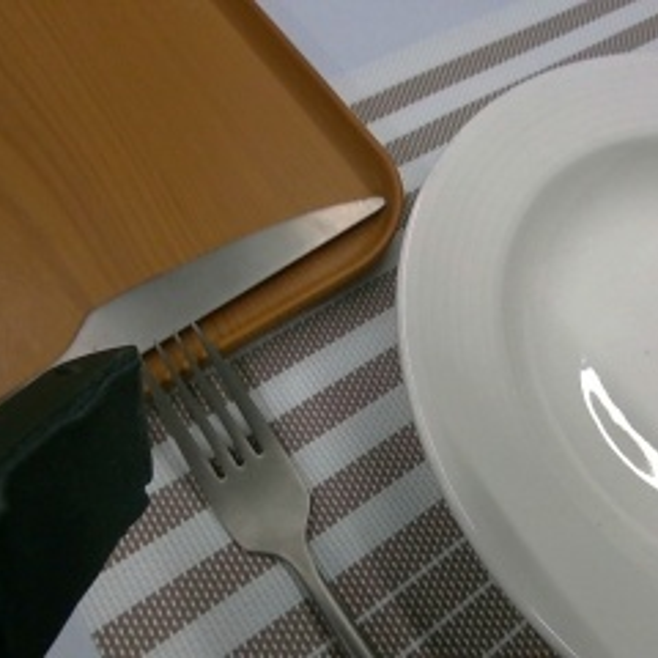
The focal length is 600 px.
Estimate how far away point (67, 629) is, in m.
0.144
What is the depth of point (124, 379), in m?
0.079
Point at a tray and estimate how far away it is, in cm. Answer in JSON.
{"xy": [56, 143], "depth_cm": 20.1}
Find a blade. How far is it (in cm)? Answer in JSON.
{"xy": [154, 308], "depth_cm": 17.3}
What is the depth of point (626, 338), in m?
0.185
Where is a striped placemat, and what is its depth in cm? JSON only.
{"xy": [187, 596], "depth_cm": 14.9}
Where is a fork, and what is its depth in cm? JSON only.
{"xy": [248, 478], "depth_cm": 15.9}
